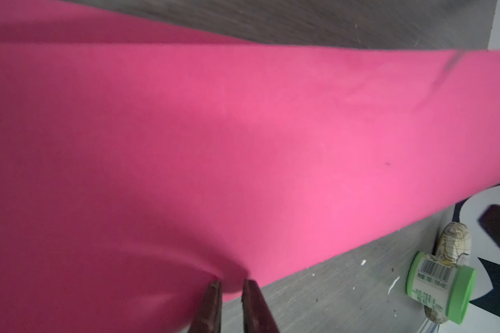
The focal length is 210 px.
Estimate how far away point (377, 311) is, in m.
0.237
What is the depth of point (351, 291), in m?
0.187
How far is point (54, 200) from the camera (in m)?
0.059
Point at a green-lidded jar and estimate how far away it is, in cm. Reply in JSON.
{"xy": [440, 282], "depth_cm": 26.6}
